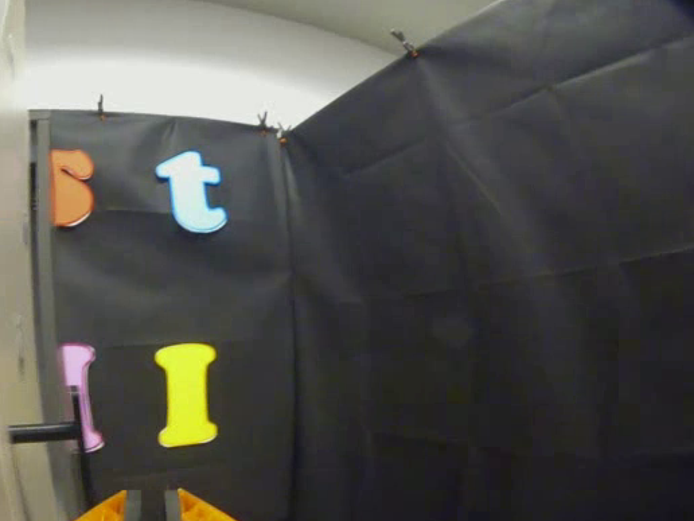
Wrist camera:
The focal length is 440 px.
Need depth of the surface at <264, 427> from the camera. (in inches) I'd say 41.1 inches.
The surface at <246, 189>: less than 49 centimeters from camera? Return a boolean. False
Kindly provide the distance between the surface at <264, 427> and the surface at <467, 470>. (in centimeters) Estimated: 55.3 centimeters.
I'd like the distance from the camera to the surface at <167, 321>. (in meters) 0.959 meters or so.
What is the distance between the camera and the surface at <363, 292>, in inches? It's 40.9 inches away.
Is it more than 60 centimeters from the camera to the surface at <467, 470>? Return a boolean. True
